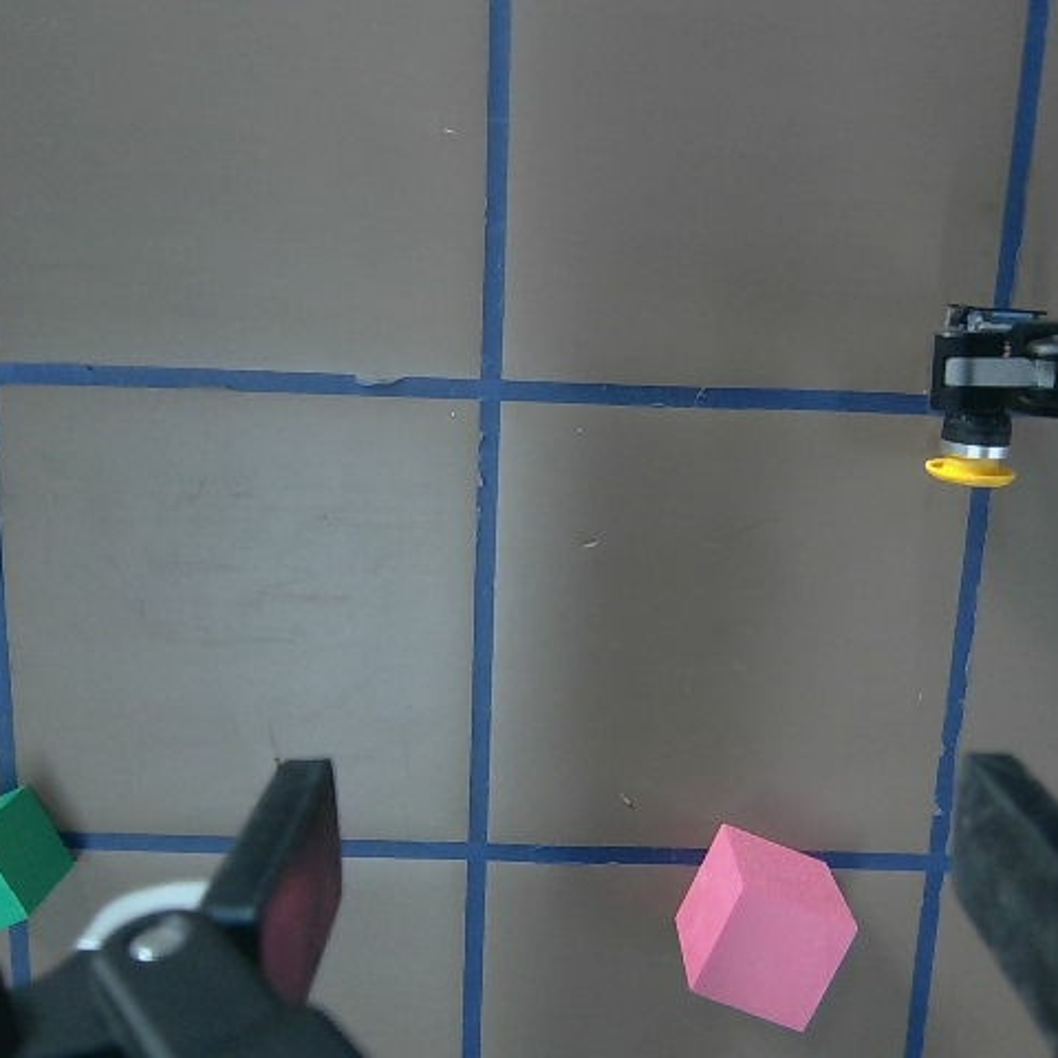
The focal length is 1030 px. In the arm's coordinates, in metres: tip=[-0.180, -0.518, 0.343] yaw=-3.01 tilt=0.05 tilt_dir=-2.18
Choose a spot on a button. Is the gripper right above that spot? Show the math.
Button: pixel (973, 463)
Spot straight below the gripper: (587, 486)
Error right in the picture: about 0.160 m
Error up in the picture: about 0.016 m
Picture right, in the arm's axes = (cos(yaw), sin(yaw)) = (cos(-3.01), sin(-3.01)) = (-0.991, -0.131)
Picture up, in the arm's axes = (-sin(yaw), cos(yaw)) = (0.131, -0.991)
Move = error right * picture right + error up * picture up = 0.160 * (-0.991, -0.131) + 0.016 * (0.131, -0.991) = (-0.156, -0.037) m
New position = tip + move = (-0.180, -0.518) + (-0.156, -0.037) = (-0.336, -0.555) m
Distance to move = sqrt((-0.156)^2 + (-0.037)^2) = 0.160 m
Lined up (within 0.02 m)? 0.160 >= 0.02, so no
